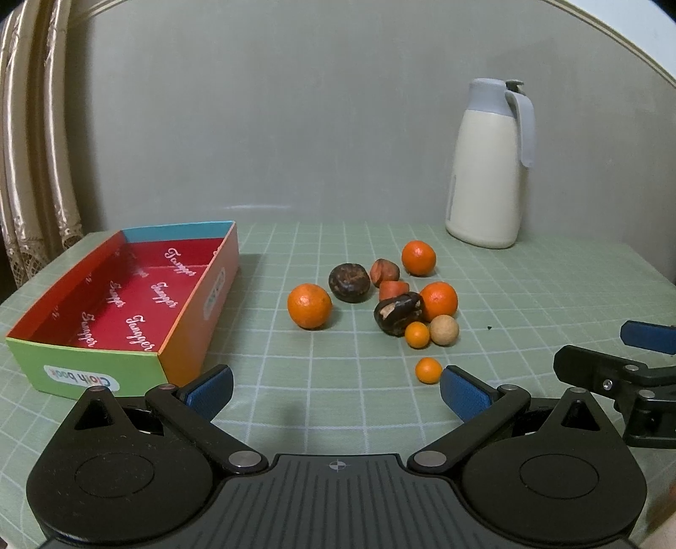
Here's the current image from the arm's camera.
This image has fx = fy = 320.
Do you know how wide the orange is?
A. 3.9 cm
B. 1.9 cm

A. 3.9 cm

distance from the orange at (309, 305) to the bare box at (127, 303)?
A. 32.1 cm
B. 75.5 cm
C. 20.9 cm
D. 49.2 cm

C. 20.9 cm

Tell me how far into the scene the orange sits, measured from the camera.
A. 119.3 cm
B. 55.4 cm
C. 11.9 cm
D. 25.7 cm

D. 25.7 cm

